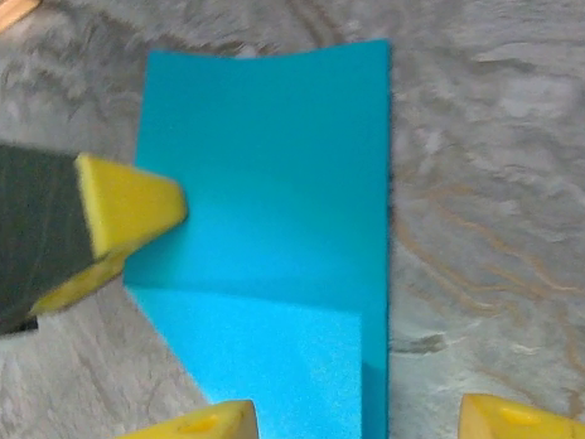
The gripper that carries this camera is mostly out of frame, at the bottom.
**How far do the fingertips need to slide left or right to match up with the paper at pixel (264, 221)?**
Left 35 mm.

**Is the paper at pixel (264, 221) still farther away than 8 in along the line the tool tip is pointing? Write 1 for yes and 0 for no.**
0

